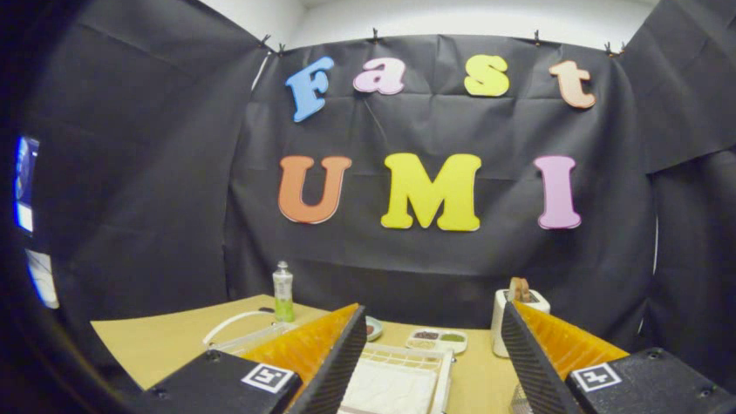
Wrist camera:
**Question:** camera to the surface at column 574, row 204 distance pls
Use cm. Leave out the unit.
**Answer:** 76.4

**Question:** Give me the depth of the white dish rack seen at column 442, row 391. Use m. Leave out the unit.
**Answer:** 0.311

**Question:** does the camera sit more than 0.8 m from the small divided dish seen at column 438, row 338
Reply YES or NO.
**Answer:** NO

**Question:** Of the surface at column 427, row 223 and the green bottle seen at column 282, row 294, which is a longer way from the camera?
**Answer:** surface at column 427, row 223

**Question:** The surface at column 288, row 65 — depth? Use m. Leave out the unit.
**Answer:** 1.204

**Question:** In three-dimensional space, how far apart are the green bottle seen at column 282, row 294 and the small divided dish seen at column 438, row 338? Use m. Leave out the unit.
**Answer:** 0.448

